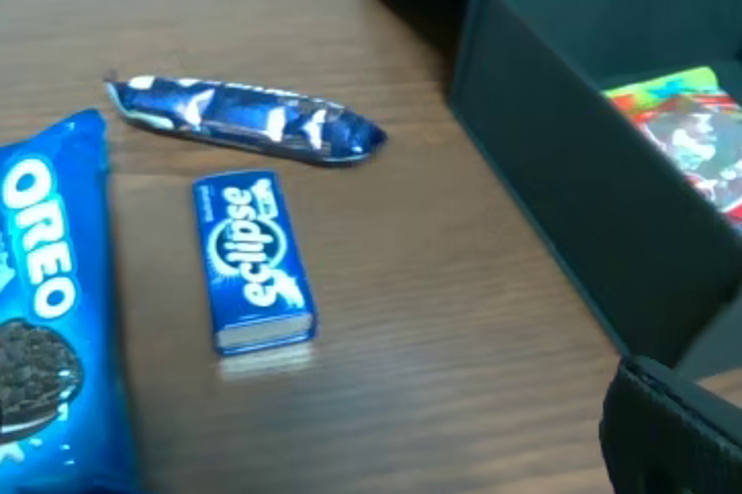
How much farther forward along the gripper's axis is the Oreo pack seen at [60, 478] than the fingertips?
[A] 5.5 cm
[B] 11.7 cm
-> [A] 5.5 cm
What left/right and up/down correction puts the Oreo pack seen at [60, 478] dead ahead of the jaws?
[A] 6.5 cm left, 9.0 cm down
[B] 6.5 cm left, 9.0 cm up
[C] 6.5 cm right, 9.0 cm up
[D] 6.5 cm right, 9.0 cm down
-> [A] 6.5 cm left, 9.0 cm down
